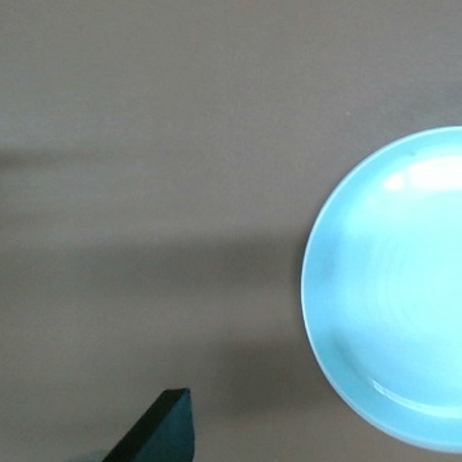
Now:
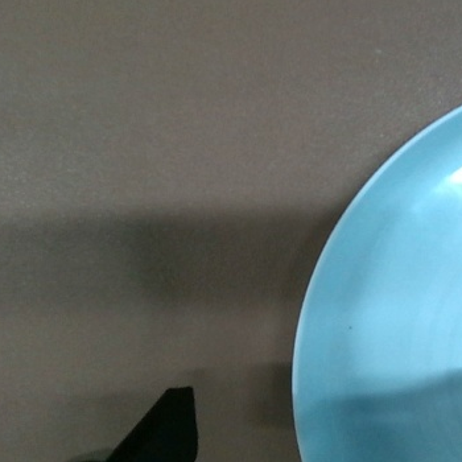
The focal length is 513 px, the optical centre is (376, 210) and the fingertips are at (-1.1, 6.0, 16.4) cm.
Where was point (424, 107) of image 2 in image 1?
[371, 144]
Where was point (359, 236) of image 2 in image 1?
[334, 220]
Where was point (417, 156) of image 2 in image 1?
[367, 171]
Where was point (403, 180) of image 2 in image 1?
[359, 184]
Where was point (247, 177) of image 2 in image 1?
[276, 182]
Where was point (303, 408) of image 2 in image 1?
[314, 336]
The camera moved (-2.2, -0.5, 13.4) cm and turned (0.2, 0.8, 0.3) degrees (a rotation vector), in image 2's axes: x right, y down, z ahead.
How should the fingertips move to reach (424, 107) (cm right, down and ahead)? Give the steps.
Match in image 1: (371, 144)
Lens distortion: small
With the camera's turn undone = (371, 144) rotated by (-0.2, -0.8, -0.3) degrees = (363, 146)
Parallax in x = 363 - 424 = -61 px
Pixels from centre = 363 - 376 = -13 px
Depth = (focal length · move right - pixels from centre · move ahead) / parallax = (513 · (-2.2) - (-13) · 13.4) / (-61) = (-1128.6 - (-174.2)) / (-61) = -954.4 / (-61) = 15.6 cm
Right of the camera = (x - centre x) · depth / focal length = (424 - 376) · 15.6 / 513 = 1.5 cm
Down from the camera = (y - centre y) · depth / focal length = (107 - 210) · 15.6 / 513 = -3.1 cm
From the fingertips = (right, down, depth) - fingertips = (1.5, -3.1, 15.6) - (-1.1, 6.0, 16.4) = (2.6, -9.1, -0.8) cm
Is that point where the fingertips would close? no
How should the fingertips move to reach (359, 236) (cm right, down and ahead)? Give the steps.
Match in image 1: (334, 220)
Lens distortion: small, but there's too little parallax to triangulate reliably
Depth by eye ≈ 15.1 cm
Right of the camera = (x - centre x) · depth / focal length = (359 - 376) · 15.1 / 513 = -0.5 cm
Down from the camera = (y - centre y) · depth / focal length = (236 - 210) · 15.1 / 513 = 0.8 cm
From the fingertips = (right, down, depth) - fingertips = (-0.5, 0.8, 15.1) - (-1.1, 6.0, 16.4) = (0.6, -5.2, -1.3) cm
Is that point where the fingertips would close? no
